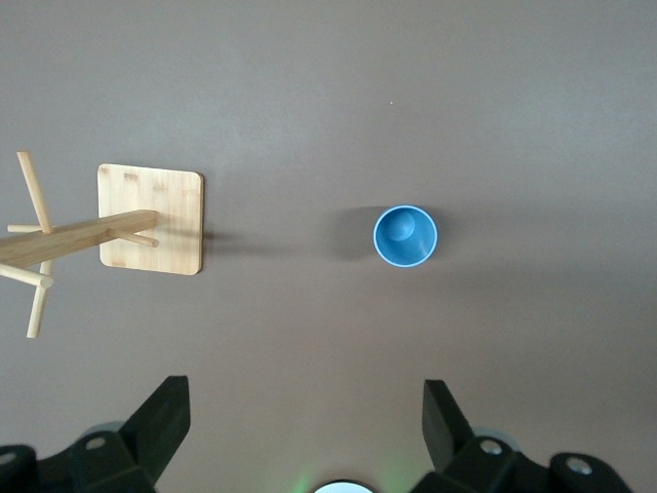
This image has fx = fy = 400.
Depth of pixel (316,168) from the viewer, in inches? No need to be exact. 23 inches or so.
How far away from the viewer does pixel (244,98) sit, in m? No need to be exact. I'd say 0.58 metres.
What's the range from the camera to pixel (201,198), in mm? I'd say 605 millimetres.
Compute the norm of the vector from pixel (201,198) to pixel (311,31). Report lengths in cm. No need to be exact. 29 centimetres or so.
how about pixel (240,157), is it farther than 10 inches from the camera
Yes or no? yes
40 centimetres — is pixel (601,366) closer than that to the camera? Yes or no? no
